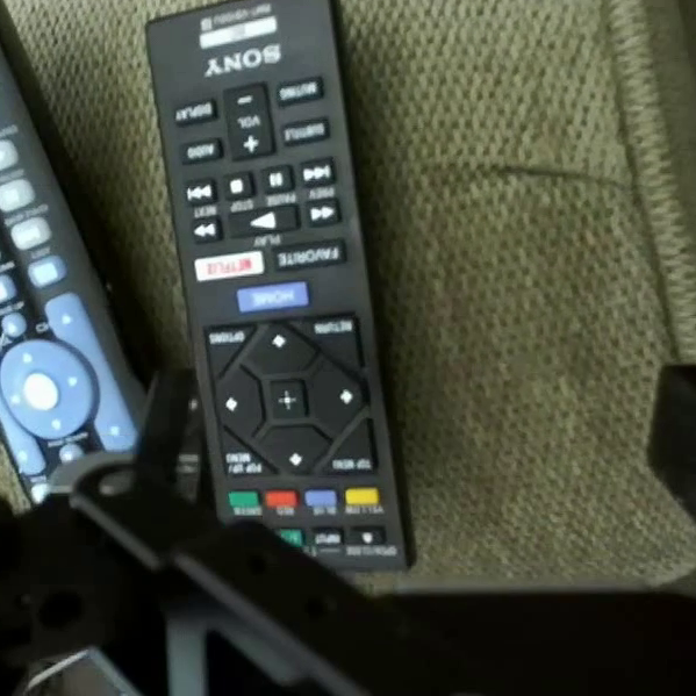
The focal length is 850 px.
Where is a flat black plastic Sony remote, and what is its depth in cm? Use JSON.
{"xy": [281, 295], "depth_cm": 17.4}
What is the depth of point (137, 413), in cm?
18.3
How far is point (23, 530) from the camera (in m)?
0.11
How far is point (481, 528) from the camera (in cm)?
19.8
